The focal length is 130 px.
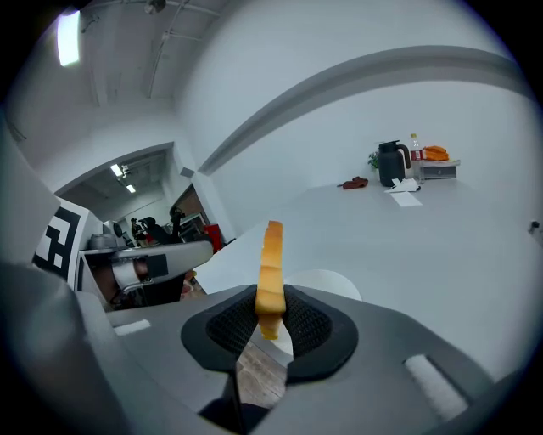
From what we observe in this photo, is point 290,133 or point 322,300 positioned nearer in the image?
point 322,300

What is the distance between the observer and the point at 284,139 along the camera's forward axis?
36.67 inches

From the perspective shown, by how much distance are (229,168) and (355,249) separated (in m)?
1.614

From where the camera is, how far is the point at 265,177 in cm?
124.1

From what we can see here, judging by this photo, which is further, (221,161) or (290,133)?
(221,161)

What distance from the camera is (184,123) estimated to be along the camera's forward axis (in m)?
1.487

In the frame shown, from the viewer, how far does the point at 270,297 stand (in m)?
0.093

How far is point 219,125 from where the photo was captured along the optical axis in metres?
1.100

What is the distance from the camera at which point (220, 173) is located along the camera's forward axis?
66.78 inches

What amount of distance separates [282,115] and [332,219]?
36.09 inches

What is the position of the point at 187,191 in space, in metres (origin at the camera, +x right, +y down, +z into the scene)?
(-2.084, -0.648, 2.776)

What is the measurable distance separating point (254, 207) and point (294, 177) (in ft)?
2.306

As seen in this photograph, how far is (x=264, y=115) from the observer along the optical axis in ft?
2.891

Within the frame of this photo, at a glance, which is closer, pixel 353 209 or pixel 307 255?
pixel 307 255

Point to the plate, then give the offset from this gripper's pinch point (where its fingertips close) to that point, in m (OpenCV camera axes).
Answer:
(329,279), offset (0.110, 0.058, 0.099)

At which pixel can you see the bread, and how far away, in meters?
(272, 263), 0.115 meters

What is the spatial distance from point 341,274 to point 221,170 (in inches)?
71.37

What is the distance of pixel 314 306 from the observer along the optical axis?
0.216 ft

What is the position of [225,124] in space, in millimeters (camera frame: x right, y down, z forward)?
(-458, -914, 1050)
